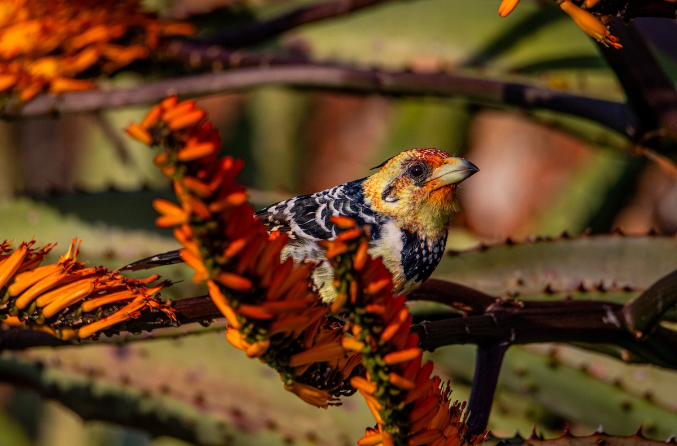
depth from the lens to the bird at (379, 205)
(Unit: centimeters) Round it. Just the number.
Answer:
70
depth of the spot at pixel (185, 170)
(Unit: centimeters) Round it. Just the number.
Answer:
51
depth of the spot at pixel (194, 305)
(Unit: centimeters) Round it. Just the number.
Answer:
61
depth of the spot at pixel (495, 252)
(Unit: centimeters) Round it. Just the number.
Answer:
82
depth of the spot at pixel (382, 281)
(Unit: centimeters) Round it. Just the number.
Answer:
55
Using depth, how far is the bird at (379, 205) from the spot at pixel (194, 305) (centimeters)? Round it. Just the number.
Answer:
14
